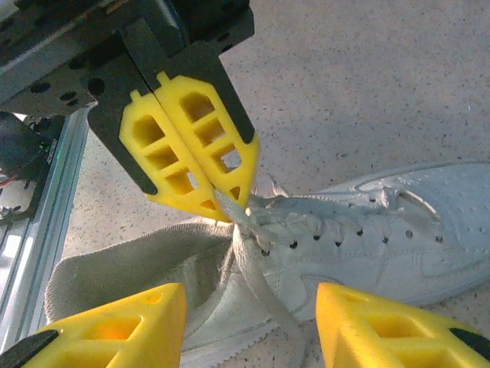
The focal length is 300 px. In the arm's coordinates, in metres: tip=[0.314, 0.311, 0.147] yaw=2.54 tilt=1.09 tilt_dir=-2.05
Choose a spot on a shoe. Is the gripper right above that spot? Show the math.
Shoe: pixel (402, 234)
Where the gripper would land: (297, 351)
Gap right in the image ≈ 0.066 m
Gap up in the image ≈ 0.043 m
Image right, in the arm's axes = (cos(yaw), sin(yaw)) = (cos(2.54), sin(2.54)) = (-0.824, 0.566)
Image up, in the arm's axes = (-sin(yaw), cos(yaw)) = (-0.566, -0.824)
Move = gap right · image right + gap up · image up = 0.066 · (-0.824, 0.566) + 0.043 · (-0.566, -0.824) = (-0.079, 0.002) m
New position = tip + move = (0.314, 0.311) + (-0.079, 0.002) = (0.235, 0.313) m
Length of the move = √((-0.079)² + 0.002²) = 0.079 m
Lined up (within 0.02 m)? 0.079 ≥ 0.02, so no
